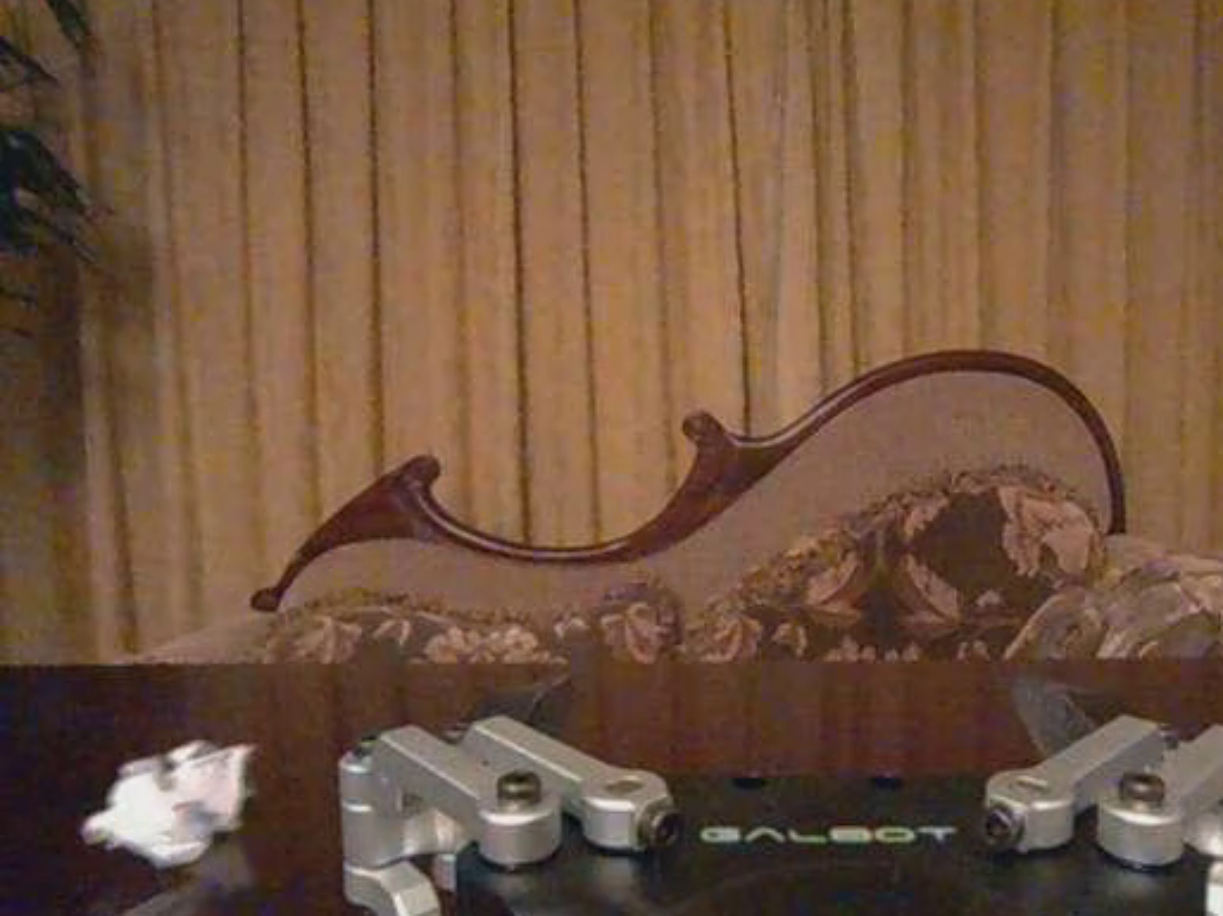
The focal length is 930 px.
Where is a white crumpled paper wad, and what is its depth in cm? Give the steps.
Position in the image: (167, 802)
Endpoints: (156, 867), (173, 749)
Apparent span = sqrt((173 - 156)^2 + (867 - 749)^2) = 119 px
Real span: about 5.0 cm
Distance = focal length * real span / apparent span = 930 * 5.0 / 119 = 39.1 cm
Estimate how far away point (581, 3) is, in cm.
226.8
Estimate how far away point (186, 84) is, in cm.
229.4
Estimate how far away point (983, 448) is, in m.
1.731
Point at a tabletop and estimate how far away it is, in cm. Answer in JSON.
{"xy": [286, 714], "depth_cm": 53.8}
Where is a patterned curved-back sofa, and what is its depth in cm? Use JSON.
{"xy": [905, 572], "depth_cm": 152.4}
